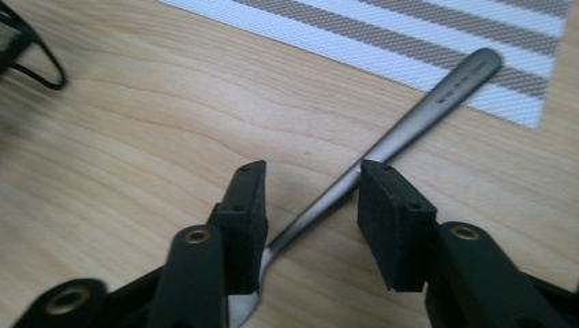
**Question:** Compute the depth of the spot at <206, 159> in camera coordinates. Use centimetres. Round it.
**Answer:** 12 cm or so.

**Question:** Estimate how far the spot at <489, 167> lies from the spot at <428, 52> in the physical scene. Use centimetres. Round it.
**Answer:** Around 6 cm, point to point.

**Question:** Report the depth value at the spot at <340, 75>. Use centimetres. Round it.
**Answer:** Looks like 13 cm.

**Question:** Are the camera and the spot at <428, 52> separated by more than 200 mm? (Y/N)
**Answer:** N

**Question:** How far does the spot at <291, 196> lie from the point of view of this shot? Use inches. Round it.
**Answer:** Estimated at 4 in.

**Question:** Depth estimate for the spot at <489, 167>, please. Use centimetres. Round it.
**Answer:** The depth is 11 cm.

